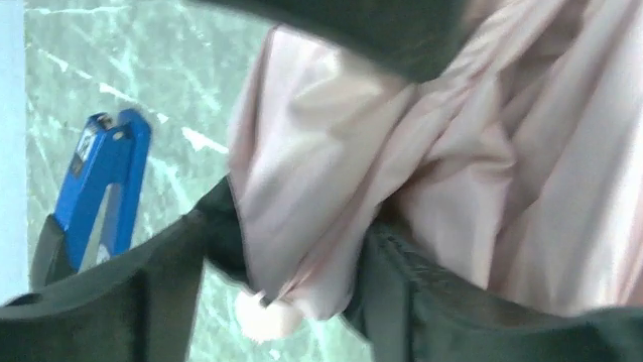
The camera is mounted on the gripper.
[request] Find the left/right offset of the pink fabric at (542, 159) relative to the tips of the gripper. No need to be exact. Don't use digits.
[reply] Seven centimetres right
